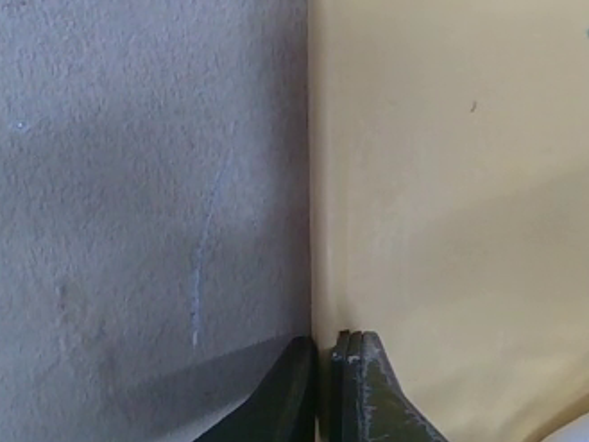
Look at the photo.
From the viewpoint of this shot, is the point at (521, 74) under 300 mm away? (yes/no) yes
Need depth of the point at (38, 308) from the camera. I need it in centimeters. I'd say 13 cm.
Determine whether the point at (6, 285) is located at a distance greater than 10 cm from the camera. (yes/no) yes
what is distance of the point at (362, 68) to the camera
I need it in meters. 0.14 m, roughly.
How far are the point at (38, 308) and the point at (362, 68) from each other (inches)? Looks like 3 in.
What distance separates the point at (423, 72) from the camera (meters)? Depth: 0.14 m.
